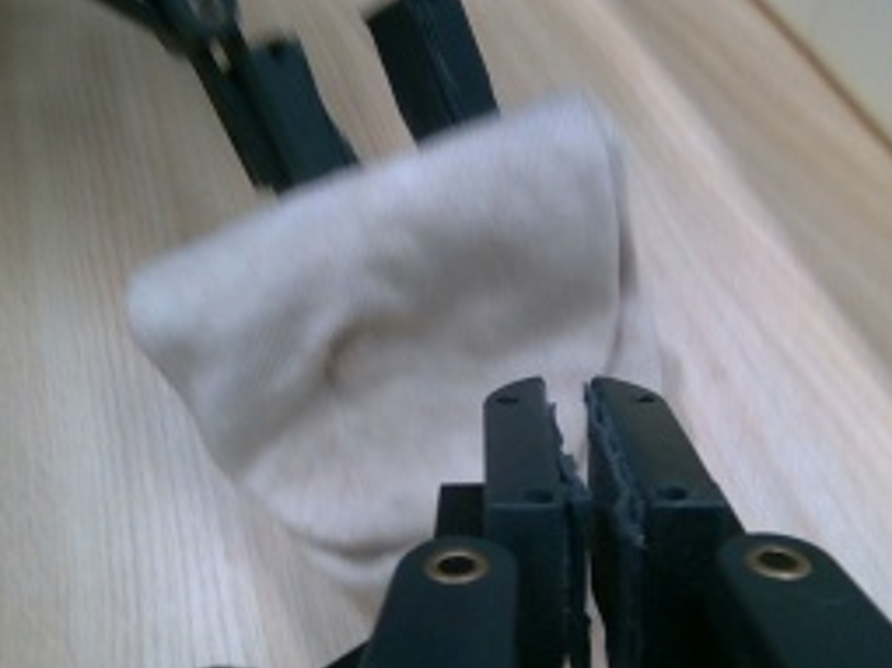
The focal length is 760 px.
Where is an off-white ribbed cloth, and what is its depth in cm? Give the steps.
Position in the image: (428, 281)
Opposite edges: (218, 462), (618, 199)
Span in pixels = sqrt((618 - 218)^2 + (462 - 199)^2) = 479 px
True span ≈ 7.4 cm
Distance = focal length * true span / span in pixels = 760 * 7.4 / 479 = 11.7 cm
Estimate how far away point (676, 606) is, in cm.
7.0
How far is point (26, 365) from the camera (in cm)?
16.9
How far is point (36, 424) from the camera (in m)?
0.161
